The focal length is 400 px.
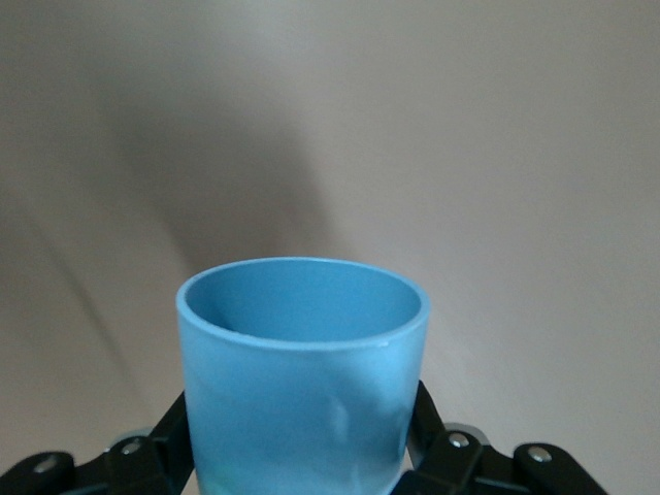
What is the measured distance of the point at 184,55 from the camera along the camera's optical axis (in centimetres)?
25.2

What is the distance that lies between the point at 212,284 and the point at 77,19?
0.22 meters

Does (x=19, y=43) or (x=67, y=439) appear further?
(x=67, y=439)

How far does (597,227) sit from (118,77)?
0.33 m

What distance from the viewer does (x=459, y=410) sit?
28.3 centimetres

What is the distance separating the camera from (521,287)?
0.900ft

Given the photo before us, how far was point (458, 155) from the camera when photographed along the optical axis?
0.869 feet

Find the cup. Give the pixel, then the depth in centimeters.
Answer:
[301, 381], 10.0 centimeters

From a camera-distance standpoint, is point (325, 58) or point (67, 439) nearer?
point (325, 58)

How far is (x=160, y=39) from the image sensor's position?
0.823ft

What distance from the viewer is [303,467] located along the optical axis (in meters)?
0.11

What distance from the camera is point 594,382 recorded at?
0.28 m

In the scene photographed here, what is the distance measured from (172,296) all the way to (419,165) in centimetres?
18.9

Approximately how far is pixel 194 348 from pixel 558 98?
10.70 inches

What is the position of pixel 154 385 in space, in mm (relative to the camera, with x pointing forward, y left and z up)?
(279, 126, -96)

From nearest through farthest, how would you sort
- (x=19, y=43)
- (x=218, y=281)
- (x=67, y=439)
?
(x=218, y=281) → (x=19, y=43) → (x=67, y=439)

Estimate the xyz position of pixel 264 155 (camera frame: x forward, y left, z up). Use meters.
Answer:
(0.262, 0.045, 0.062)

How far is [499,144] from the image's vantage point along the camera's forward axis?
0.26 meters
